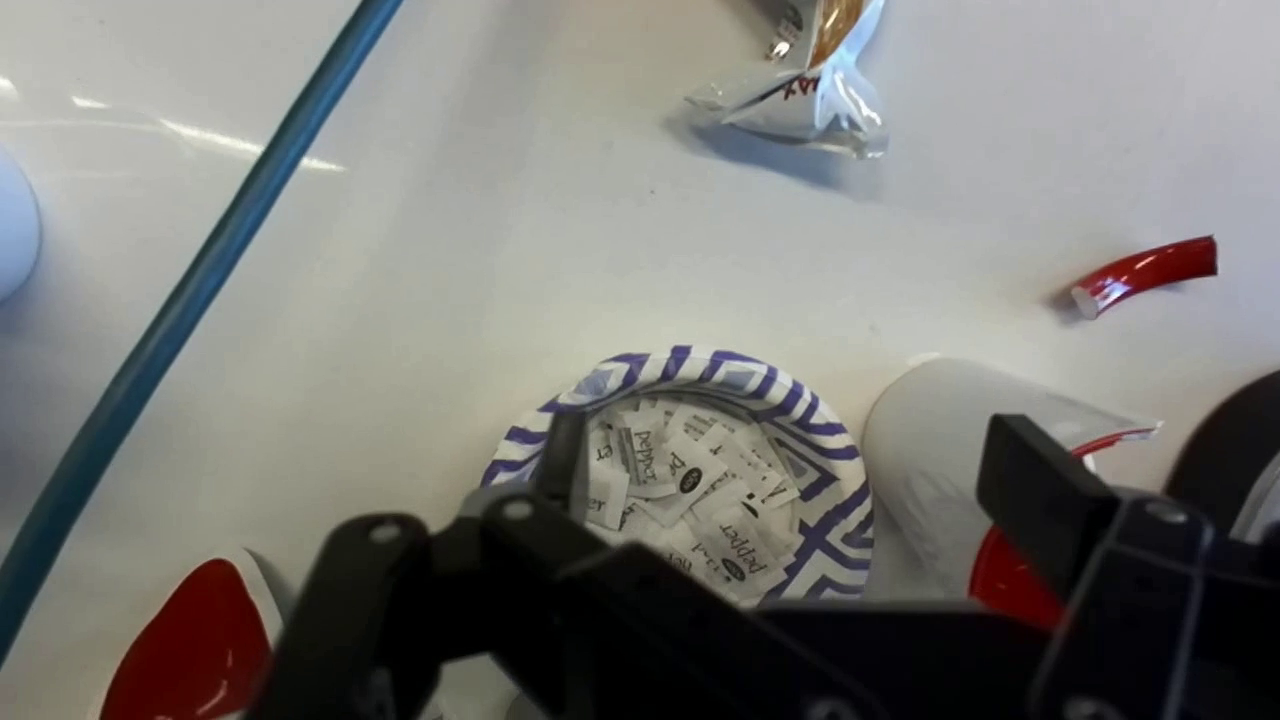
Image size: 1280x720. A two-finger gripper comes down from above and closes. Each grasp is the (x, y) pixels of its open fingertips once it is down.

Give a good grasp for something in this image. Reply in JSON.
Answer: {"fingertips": [[1120, 228], [1138, 315]]}

